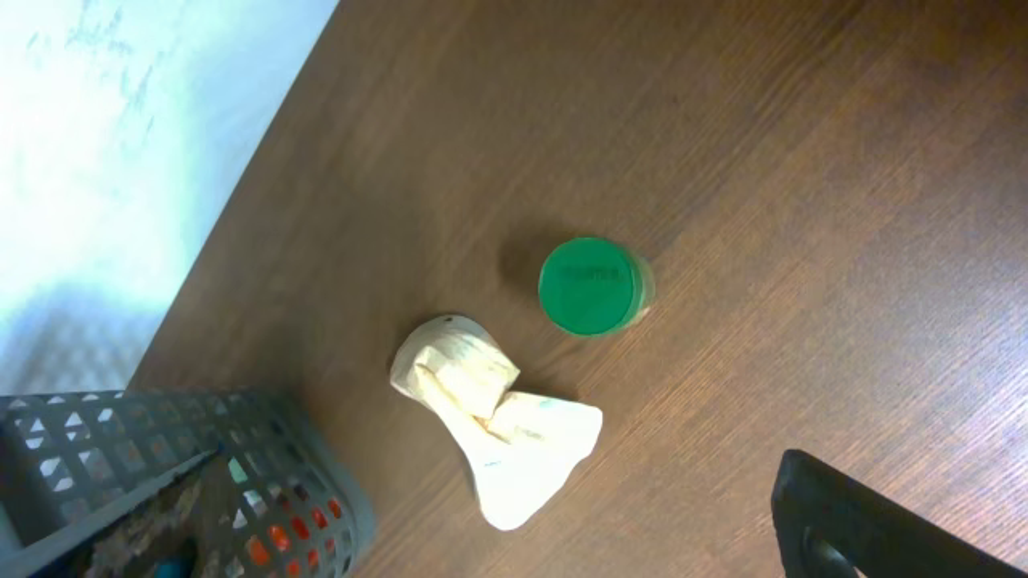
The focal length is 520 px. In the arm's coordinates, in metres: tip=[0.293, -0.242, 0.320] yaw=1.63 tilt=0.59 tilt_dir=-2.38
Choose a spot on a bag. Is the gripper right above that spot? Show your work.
Bag: at (489, 426)
Spot straight below the gripper: (684, 339)
Gap right in the picture: about -0.138 m
Gap up in the picture: about -0.069 m
Picture right, in the arm's axes = (cos(yaw), sin(yaw)) = (cos(1.63), sin(1.63)) = (-0.059, 0.998)
Picture up, in the arm's axes = (-sin(yaw), cos(yaw)) = (-0.998, -0.059)
Move = gap right * picture right + gap up * picture up = -0.138 * (-0.059, 0.998) + (-0.069) * (-0.998, -0.059) = (0.077, -0.134) m
New position = tip + move = (0.293, -0.242) + (0.077, -0.134) = (0.370, -0.376) m
Distance to move = sqrt(0.077^2 + (-0.134)^2) = 0.155 m
Lined up (within 0.02 m)? 0.155 >= 0.02, so no
